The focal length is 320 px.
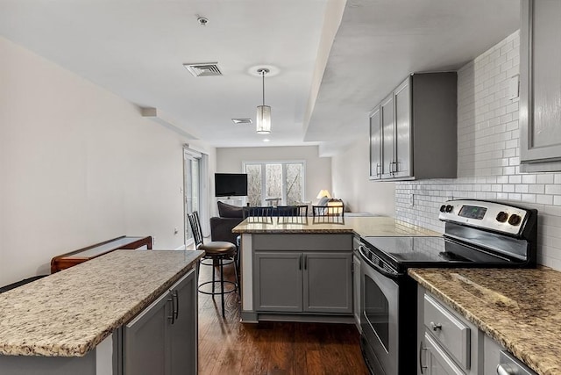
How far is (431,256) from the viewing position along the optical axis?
65.4 inches

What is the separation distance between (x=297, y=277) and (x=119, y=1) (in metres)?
2.36

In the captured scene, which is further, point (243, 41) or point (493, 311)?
point (243, 41)

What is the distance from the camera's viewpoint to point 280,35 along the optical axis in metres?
2.28

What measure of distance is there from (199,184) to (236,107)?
397 cm

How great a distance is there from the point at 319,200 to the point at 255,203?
230 cm

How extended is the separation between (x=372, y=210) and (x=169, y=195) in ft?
11.1

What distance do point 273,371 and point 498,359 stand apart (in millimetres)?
1641

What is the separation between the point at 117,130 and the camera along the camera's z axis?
378 centimetres

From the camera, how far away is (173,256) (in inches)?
70.7

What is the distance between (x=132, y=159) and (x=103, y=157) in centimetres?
65

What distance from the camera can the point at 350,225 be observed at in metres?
3.04

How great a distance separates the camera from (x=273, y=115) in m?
4.84

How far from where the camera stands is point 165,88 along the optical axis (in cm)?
345

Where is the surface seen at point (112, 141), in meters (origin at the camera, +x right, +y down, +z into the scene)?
(-1.96, -0.53, 3.68)

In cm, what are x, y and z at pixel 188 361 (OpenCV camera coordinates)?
(-47, 90, 164)

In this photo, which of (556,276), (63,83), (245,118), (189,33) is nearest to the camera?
(556,276)

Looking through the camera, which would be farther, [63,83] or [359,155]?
[359,155]

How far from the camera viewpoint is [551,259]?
1427 mm

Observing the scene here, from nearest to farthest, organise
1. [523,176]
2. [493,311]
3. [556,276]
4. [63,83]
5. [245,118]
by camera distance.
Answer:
[493,311], [556,276], [523,176], [63,83], [245,118]

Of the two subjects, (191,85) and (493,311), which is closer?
(493,311)

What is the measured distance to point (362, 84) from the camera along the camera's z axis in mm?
2406

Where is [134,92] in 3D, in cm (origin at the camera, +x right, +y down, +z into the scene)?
(-167, -108, 362)
